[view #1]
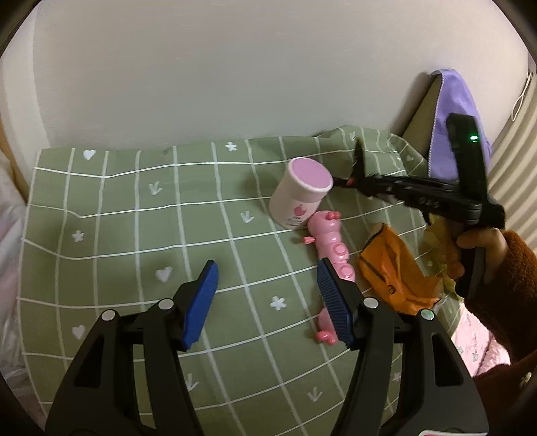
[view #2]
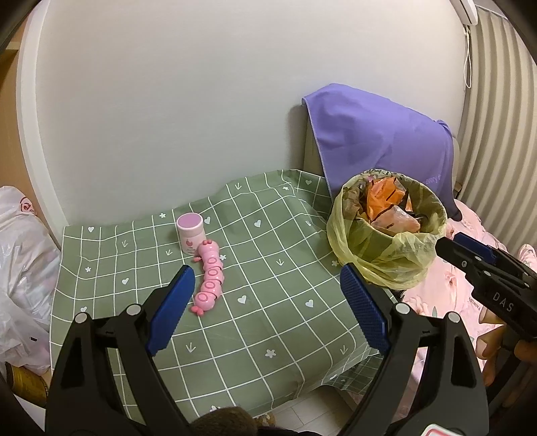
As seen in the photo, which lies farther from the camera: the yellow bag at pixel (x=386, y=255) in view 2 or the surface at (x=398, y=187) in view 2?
surface at (x=398, y=187) in view 2
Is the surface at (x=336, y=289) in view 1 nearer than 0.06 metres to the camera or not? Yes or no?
No
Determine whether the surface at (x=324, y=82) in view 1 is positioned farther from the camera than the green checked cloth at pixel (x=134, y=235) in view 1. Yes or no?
Yes
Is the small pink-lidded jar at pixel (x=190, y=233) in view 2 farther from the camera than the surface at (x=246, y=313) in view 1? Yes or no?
Yes
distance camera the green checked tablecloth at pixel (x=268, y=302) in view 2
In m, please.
0.294
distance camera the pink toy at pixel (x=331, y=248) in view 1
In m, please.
0.202
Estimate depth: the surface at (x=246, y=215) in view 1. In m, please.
0.224
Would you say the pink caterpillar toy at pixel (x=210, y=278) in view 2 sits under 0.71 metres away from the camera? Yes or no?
Yes
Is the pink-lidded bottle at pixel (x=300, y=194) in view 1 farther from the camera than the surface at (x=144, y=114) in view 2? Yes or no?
No
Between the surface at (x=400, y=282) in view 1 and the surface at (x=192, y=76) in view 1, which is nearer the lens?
surface at (x=192, y=76) in view 1
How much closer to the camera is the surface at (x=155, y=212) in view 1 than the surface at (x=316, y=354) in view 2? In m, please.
0.038
